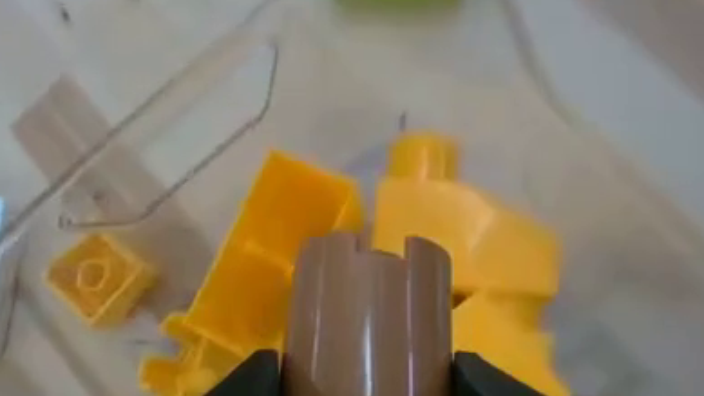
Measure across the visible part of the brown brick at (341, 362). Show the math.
Real size ≈ 2.8 cm
Edge pixels: (283, 360), (449, 367)
Size in the image = √((449 - 283)² + (367 - 360)²) = 166 px
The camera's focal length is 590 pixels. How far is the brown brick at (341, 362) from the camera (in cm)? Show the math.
Depth = focal length × real size / size in the image = 590 × 2.8 / 166 = 10.0 cm
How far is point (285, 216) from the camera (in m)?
0.189
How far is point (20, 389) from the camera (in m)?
0.259
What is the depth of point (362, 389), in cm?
9.4
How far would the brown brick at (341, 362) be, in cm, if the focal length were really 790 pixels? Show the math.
Depth = focal length × real size / size in the image = 790 × 2.8 / 166 = 13.3 cm
